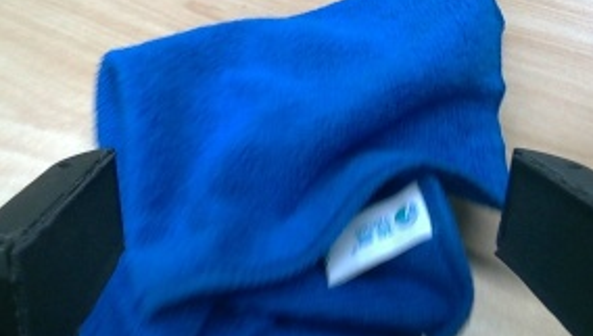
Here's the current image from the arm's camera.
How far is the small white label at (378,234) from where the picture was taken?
0.136 m.
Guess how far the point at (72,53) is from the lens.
0.209 m.
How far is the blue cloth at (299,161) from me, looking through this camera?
0.139 m.
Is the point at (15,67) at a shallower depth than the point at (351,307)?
Nope.
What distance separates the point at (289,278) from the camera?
0.135 m.
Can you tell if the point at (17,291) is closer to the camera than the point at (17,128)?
Yep.
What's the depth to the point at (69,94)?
0.197 m.
